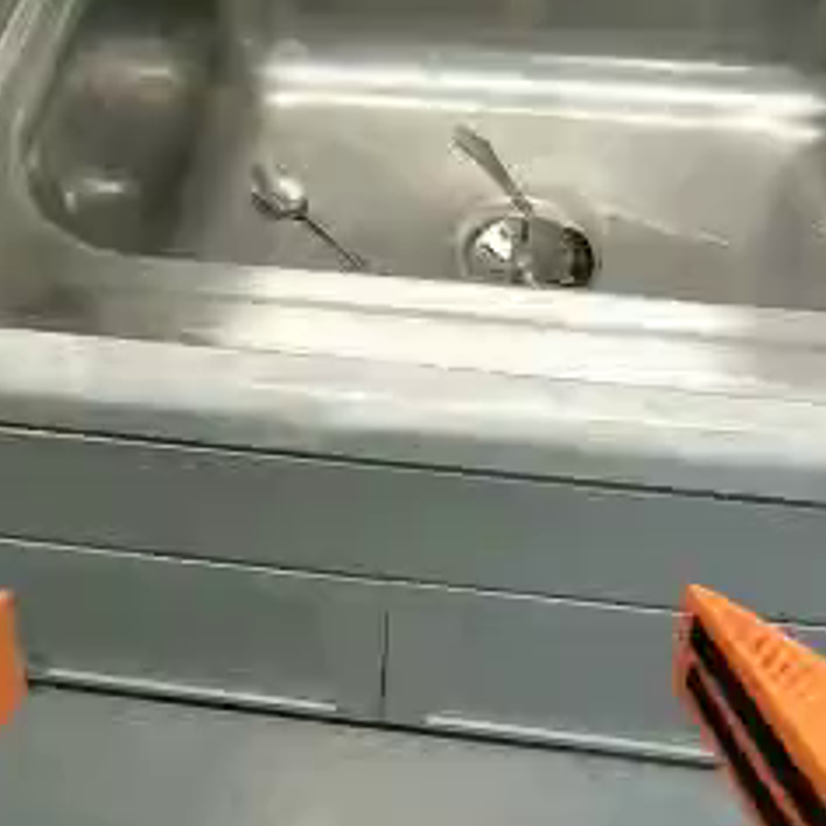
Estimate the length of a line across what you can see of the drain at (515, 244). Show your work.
Physical size ≈ 9.6 cm
Edges: (463, 241), (592, 249)
Apparent size = √((592 − 463)² + (249 − 241)²) = 129 px
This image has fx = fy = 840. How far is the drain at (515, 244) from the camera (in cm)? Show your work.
Distance = focal length × physical size ÷ apparent size = 840 × 9.6 ÷ 129 = 62.5 cm
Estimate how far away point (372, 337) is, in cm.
33.6
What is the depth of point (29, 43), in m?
0.431
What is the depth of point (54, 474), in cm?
39.3
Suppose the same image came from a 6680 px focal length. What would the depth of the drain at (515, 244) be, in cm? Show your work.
Distance = focal length × physical size ÷ apparent size = 6680 × 9.6 ÷ 129 = 497.1 cm
